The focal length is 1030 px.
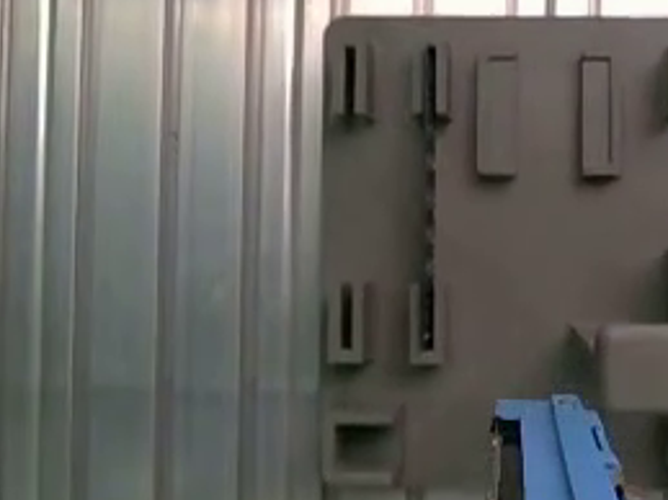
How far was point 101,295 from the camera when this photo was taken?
0.500m

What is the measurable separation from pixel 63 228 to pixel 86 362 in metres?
0.064

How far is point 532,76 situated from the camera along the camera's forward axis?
0.456 m

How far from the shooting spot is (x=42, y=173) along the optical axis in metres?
0.507

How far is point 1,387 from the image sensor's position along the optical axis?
0.507m

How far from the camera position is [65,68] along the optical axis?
505 mm

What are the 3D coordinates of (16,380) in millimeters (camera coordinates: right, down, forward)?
(-145, 60, 506)

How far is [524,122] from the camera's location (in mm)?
456

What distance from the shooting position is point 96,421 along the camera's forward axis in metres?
0.499

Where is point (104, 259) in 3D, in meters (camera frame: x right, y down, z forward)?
(-0.105, 0.004, 0.500)

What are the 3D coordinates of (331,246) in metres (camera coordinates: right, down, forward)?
(0.000, -0.002, 0.473)

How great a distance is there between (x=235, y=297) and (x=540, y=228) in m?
0.145

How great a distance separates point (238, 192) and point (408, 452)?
0.472 feet

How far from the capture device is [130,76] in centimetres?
50.0

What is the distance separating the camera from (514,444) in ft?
0.757

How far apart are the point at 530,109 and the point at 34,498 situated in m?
0.291

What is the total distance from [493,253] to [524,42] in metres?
0.097
